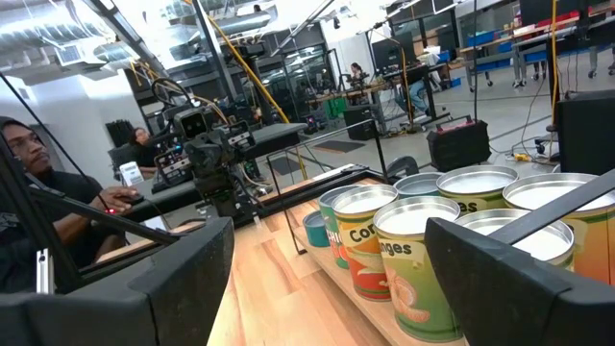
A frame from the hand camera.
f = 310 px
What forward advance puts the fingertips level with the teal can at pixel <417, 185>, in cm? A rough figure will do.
~23 centimetres
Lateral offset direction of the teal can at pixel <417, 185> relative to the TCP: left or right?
right
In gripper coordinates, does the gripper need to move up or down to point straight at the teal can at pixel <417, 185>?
down
